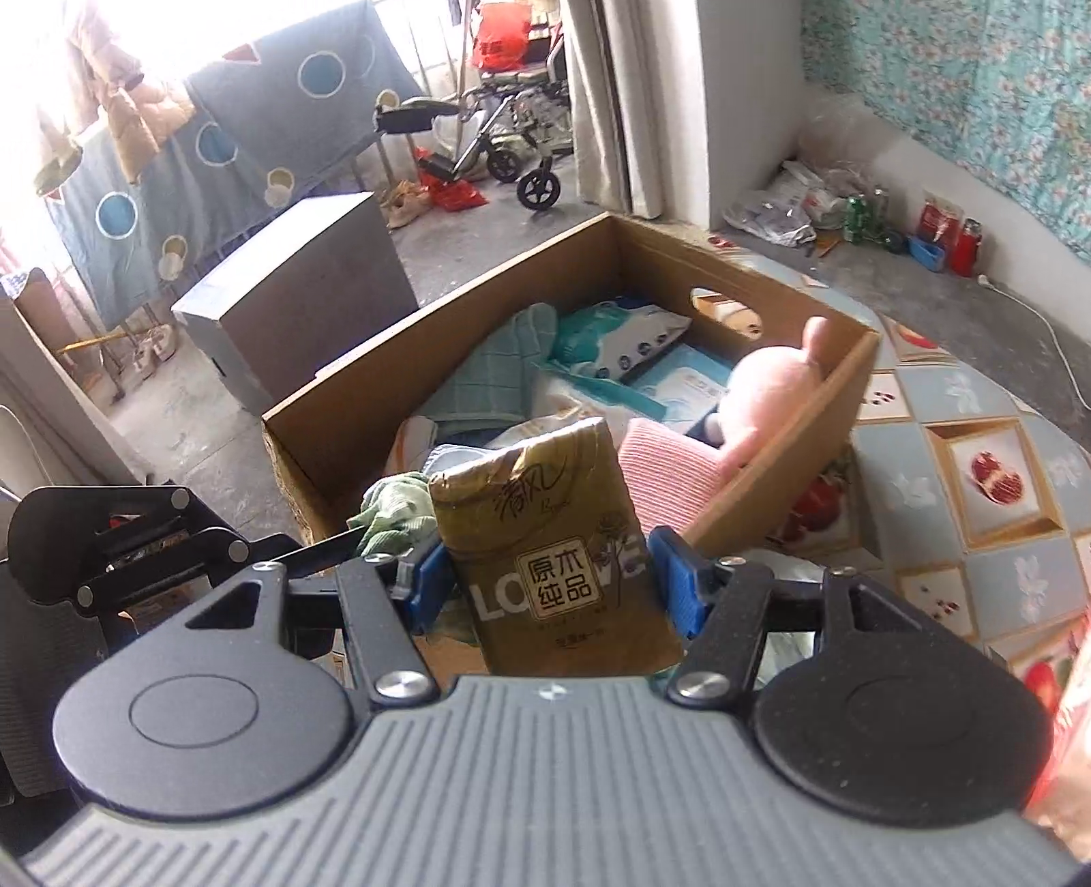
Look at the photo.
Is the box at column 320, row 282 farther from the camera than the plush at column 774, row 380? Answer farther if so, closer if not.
farther
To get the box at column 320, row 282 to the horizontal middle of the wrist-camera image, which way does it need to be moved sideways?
right
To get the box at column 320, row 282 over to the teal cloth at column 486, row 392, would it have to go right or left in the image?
right
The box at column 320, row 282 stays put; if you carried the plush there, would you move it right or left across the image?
left
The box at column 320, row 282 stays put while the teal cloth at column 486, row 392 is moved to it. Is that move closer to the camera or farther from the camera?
farther
